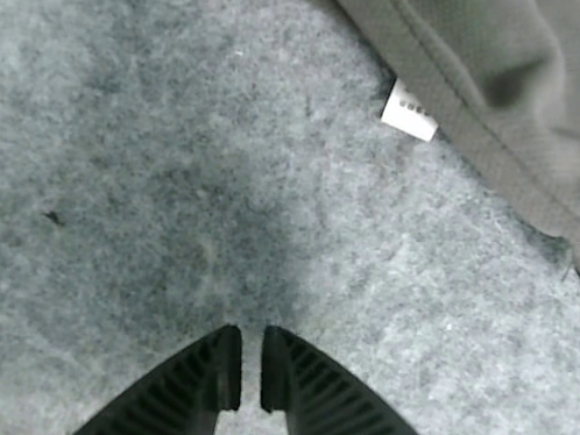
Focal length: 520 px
Query: need distance the surface at (178, 13) to the white tag seen at (409, 109)
A rough figure will do.
Result: A straight line from the surface at (178, 13) to the white tag seen at (409, 109) would be 63 millimeters long.
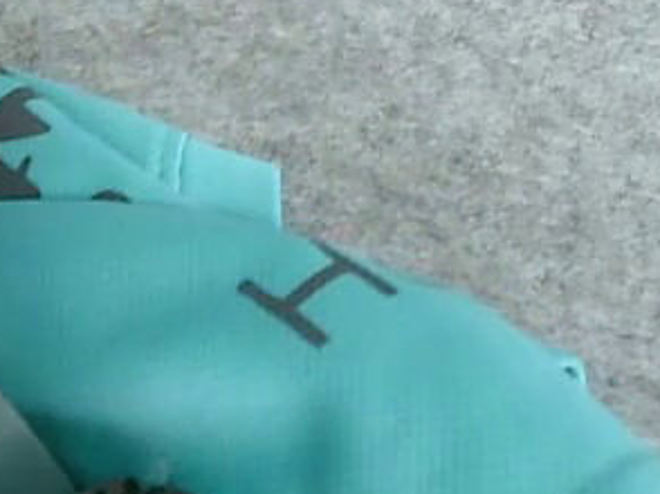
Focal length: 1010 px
Query: need distance the surface at (537, 270) to the teal shirt seen at (434, 443)
A rough figure will do.
Result: A straight line from the surface at (537, 270) to the teal shirt seen at (434, 443) would be 83 millimeters long.
